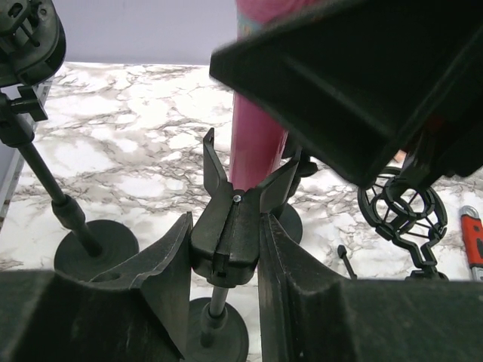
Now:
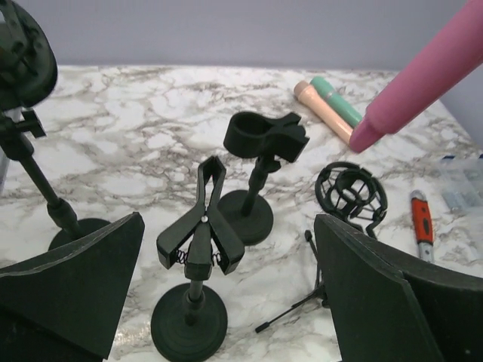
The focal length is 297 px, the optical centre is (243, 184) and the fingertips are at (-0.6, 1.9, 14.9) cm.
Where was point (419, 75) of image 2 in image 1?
out of view
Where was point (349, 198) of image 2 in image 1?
[401, 210]
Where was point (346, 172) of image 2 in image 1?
[395, 179]
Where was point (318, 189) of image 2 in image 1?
[360, 198]
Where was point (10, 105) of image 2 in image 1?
[6, 80]
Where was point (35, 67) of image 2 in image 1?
[37, 37]
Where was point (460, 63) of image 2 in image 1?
out of view
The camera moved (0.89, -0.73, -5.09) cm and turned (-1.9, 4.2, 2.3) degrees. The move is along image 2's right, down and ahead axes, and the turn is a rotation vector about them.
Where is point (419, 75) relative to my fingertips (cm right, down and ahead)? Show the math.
Same point in image 1: out of view, so can't triangulate
Estimated depth ≈ 19.2 cm
Right of the camera ≈ 11.6 cm
Down from the camera ≈ -7.2 cm
Offset = (right, down, depth) − fingertips = (11.6, -7.2, 19.2) − (-0.6, 1.9, 14.9) = (12.2, -9.1, 4.3) cm
Between the fingers? no
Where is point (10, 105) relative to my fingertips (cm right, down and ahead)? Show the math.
Same point in image 1: (6, 80)
Lens distortion: small
With the camera's turn undone = (6, 80) rotated by (1.9, -4.2, -2.3) degrees = (-40, 72)
Parallax in x = -40 − 10 = -50 px
Pixels from centre = -40 − 243 = -283 px
Depth = (focal length × move right − pixels from centre × move ahead) ÷ parallax = (297 × 0.89 − (-283) × (-5.09)) ÷ (-50) = (264.33 − 1440.47) ÷ (-50) = -1176.14 ÷ (-50) = 23.5 cm
Right of the camera ≈ -18.7 cm
Down from the camera ≈ -6.4 cm
Offset = (right, down, depth) − fingertips = (-18.7, -6.4, 23.5) − (-0.6, 1.9, 14.9) = (-18.1, -8.3, 8.6) cm
Between the fingers? no
